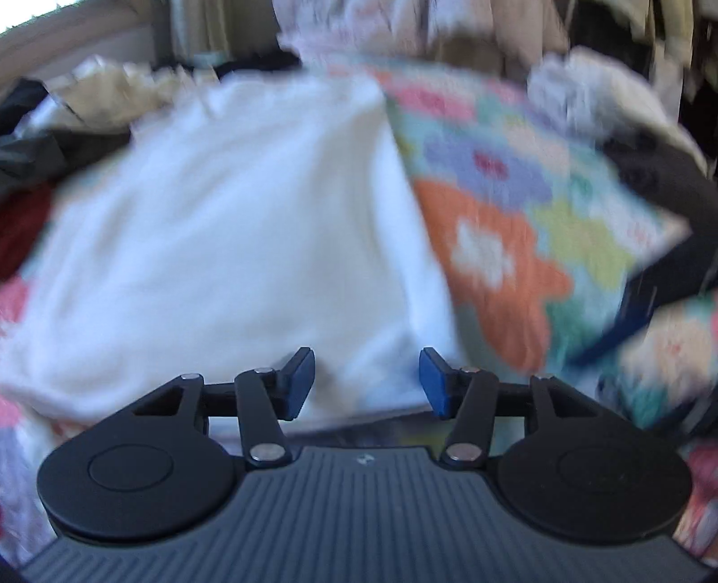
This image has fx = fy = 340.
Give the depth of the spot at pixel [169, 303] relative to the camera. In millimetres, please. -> 187 millimetres
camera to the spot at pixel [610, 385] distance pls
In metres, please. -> 0.181 metres
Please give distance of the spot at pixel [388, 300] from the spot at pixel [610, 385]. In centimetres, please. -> 17.4 centimetres
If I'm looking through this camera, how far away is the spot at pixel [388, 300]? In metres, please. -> 0.210 metres
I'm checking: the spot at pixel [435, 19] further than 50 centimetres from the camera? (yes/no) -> yes
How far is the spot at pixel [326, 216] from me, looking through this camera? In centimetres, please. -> 25.8 centimetres
